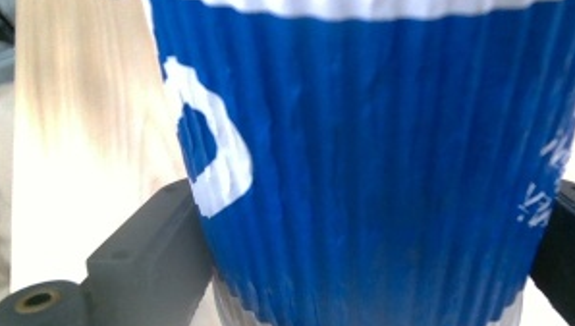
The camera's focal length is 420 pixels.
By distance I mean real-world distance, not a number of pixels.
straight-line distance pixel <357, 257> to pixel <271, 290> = 17mm
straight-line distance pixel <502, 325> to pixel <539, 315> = 101mm
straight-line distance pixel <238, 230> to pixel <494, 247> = 38mm
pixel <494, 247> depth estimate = 58mm
